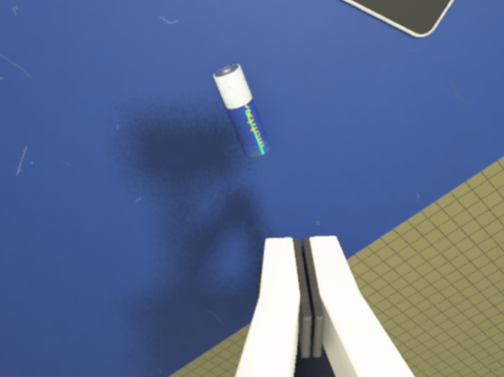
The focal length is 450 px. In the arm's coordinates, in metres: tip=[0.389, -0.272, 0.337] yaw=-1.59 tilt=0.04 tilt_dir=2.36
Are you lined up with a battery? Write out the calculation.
Battery: pixel (242, 110)
Spot straight below the gripper: (277, 22)
Gap right in the picture ~ -0.026 m
Gap up in the picture ~ -0.058 m
Picture right, in the arm's axes = (cos(yaw), sin(yaw)) = (cos(-1.59), sin(-1.59)) = (-0.019, -1.000)
Picture up, in the arm's axes = (-sin(yaw), cos(yaw)) = (1.000, -0.019)
Move = gap right * picture right + gap up * picture up = -0.026 * (-0.019, -1.000) + (-0.058) * (1.000, -0.019) = (-0.058, 0.027) m
Goal = tip + move = (0.389, -0.272) + (-0.058, 0.027) = (0.331, -0.245) m
Length of the move = sqrt((-0.058)**2 + 0.027**2) = 0.064 m
Lined up (within 0.02 m)? 0.064 >= 0.02, so no
